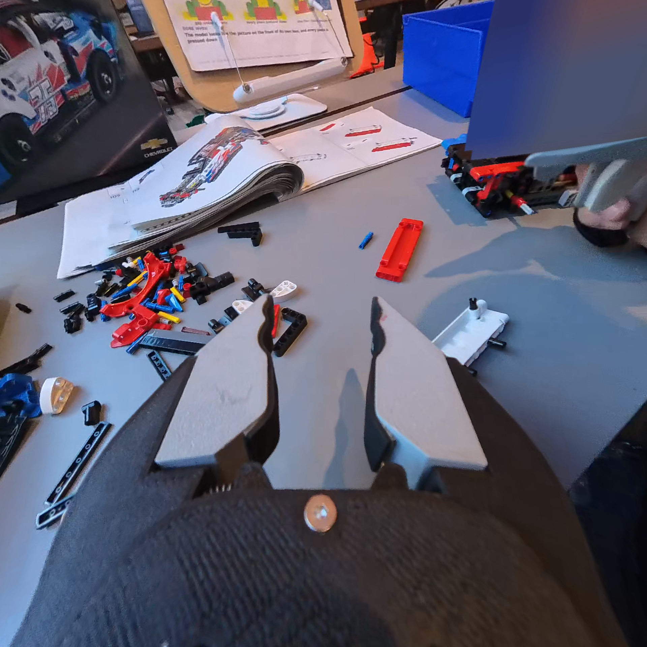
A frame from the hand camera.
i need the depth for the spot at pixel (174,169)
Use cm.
37.9

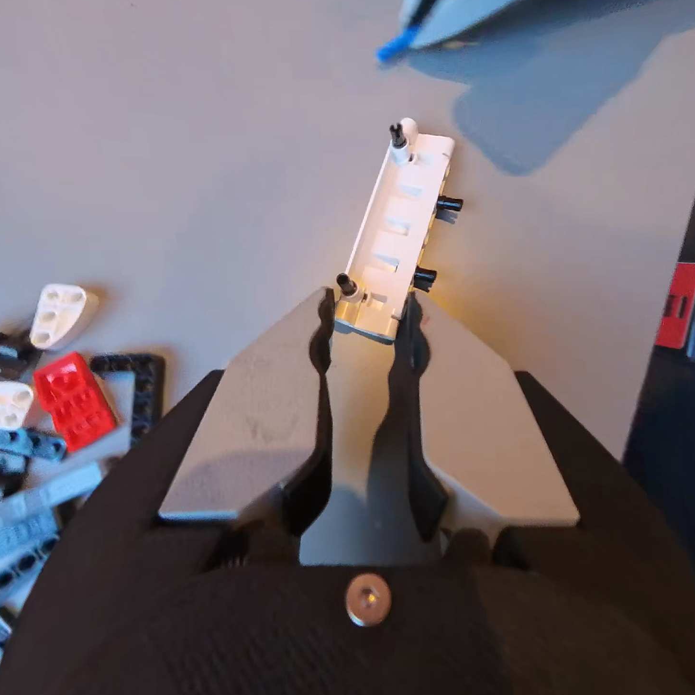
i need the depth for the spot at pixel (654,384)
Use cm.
22.7

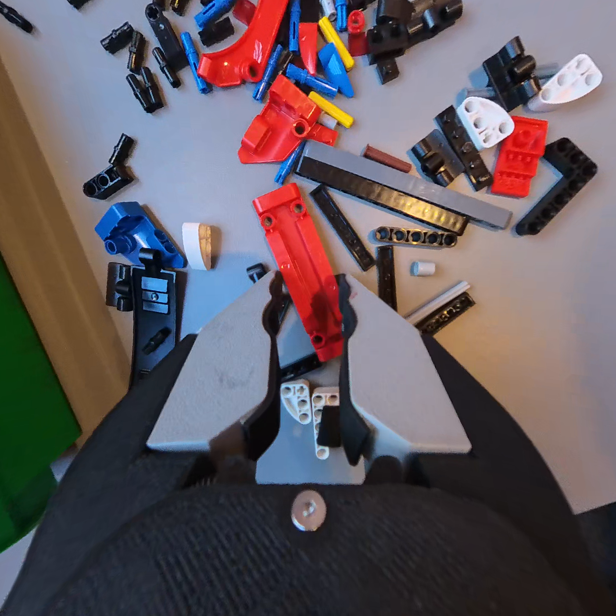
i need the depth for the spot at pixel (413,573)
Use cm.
4.4

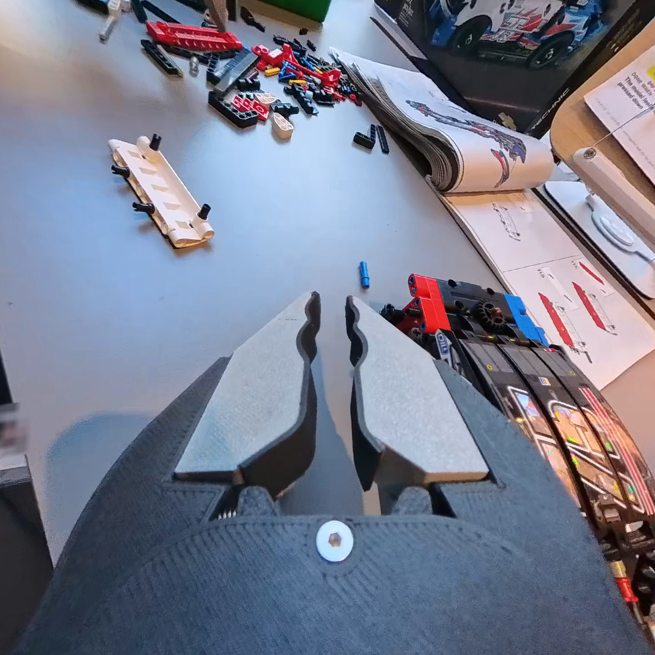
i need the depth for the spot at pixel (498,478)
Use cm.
6.3

